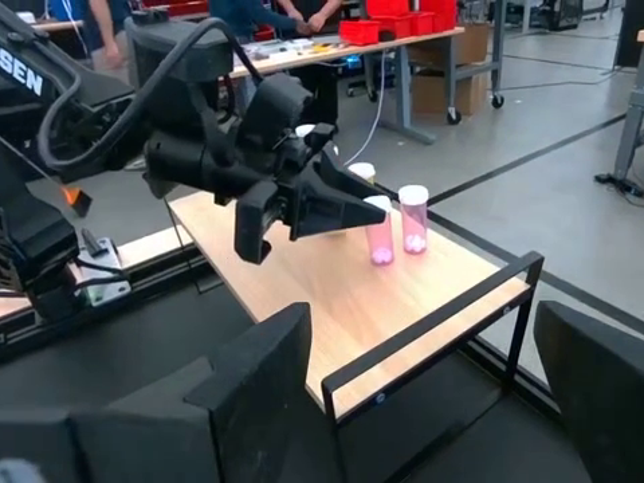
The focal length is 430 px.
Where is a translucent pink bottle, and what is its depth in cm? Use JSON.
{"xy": [412, 193], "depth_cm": 38.9}
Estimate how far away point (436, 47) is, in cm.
328.5
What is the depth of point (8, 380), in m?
0.505
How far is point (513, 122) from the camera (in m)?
3.566
